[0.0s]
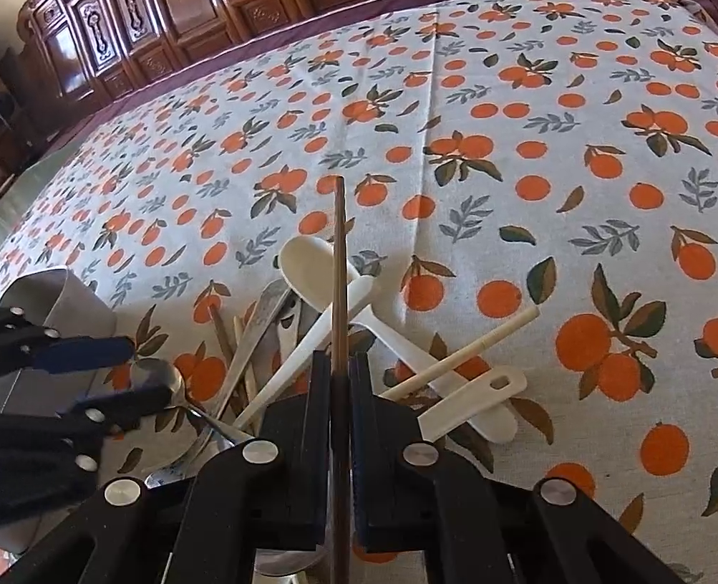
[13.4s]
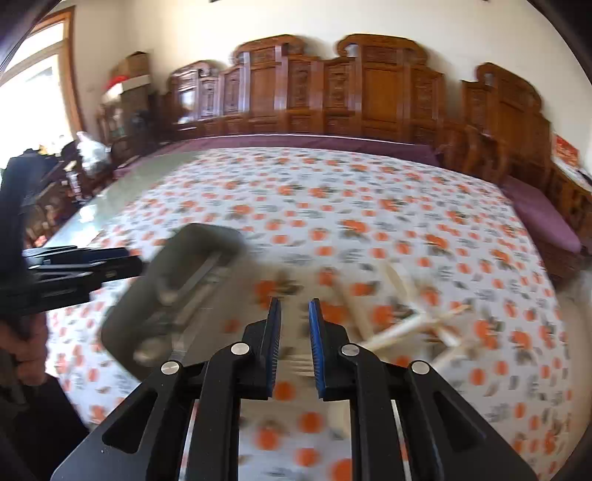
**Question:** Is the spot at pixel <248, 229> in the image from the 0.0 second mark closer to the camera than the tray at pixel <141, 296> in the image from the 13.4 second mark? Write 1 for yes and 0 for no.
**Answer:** 0

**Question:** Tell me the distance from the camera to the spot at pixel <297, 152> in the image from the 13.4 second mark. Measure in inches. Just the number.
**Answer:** 24.7

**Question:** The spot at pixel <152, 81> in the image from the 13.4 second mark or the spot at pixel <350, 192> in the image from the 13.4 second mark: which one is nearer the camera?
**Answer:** spot at pixel <350, 192> in the image from the 13.4 second mark

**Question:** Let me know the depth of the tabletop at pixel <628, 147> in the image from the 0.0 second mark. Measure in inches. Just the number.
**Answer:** 8.7

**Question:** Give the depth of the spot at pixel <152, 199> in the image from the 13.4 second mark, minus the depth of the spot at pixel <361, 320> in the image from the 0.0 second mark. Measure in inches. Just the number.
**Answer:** 11.2

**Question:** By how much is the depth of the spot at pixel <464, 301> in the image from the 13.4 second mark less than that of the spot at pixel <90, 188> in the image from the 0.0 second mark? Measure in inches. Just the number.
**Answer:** 11.1

